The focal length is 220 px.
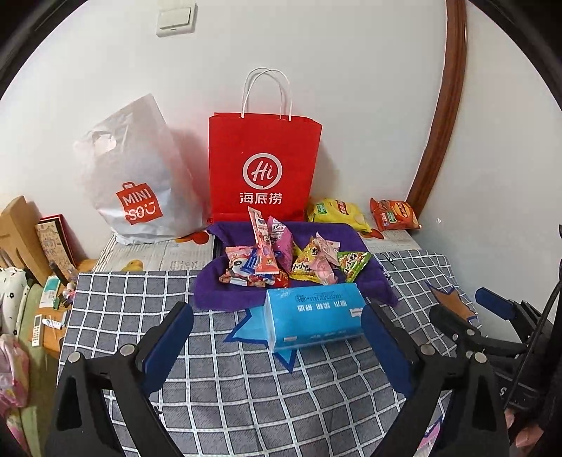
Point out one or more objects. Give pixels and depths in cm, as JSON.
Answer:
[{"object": "red paper bag", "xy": [262, 158], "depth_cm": 42.4}, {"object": "orange chip bag", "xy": [395, 213], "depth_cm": 63.0}, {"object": "yellow chip bag", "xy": [337, 211], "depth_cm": 57.6}, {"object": "purple cloth tray", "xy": [228, 299], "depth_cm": 33.4}, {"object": "white Miniso plastic bag", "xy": [137, 176], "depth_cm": 33.4}, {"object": "blue tissue pack", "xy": [314, 316], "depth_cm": 29.1}]

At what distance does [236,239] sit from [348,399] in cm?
39.0

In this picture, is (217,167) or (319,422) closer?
(319,422)

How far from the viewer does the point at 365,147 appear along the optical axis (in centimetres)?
55.0

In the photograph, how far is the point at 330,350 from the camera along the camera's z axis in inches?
12.08

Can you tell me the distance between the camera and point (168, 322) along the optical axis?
0.09 meters

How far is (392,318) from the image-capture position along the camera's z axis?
14.22 inches

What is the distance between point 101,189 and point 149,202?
0.12 m

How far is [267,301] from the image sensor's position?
327mm

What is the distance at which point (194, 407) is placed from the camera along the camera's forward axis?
20.7cm

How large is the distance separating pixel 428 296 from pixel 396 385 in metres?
0.47

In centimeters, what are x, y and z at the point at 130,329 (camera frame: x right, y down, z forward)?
(-24.5, 14.1, 27.9)

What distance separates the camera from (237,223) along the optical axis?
489 millimetres

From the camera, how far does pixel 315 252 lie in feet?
1.35

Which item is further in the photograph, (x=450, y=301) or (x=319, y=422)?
(x=450, y=301)

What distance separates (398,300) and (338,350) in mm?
185

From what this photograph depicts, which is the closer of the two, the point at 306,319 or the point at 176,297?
the point at 306,319

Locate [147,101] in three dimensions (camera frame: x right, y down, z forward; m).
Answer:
(-0.231, -0.254, 0.270)
